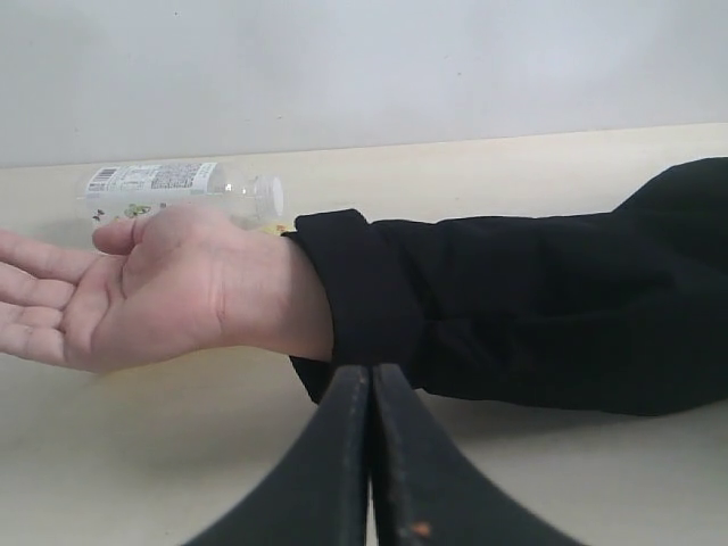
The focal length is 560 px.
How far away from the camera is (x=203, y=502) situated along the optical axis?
290 mm

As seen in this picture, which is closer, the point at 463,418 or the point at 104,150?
the point at 463,418

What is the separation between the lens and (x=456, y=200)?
1.821 ft

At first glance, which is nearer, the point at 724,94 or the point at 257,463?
the point at 257,463

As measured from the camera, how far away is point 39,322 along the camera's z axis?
0.29 meters

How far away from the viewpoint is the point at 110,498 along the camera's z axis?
29.6cm

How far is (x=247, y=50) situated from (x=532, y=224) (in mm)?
427

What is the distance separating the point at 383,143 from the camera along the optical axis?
0.68m

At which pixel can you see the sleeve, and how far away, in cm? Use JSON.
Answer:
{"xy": [511, 296], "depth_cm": 28.0}

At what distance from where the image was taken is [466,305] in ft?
0.89

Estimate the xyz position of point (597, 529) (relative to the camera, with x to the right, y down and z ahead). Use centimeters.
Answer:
(11.1, 13.2, 26.7)

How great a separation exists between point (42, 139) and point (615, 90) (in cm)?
67.8

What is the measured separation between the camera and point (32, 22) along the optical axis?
59.8 centimetres

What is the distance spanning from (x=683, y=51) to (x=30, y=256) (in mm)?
683

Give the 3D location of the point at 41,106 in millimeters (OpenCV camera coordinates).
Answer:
(-367, -165, 647)

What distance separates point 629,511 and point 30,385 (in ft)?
1.19

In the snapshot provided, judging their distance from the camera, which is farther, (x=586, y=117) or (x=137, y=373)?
(x=586, y=117)

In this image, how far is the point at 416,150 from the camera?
0.66 meters
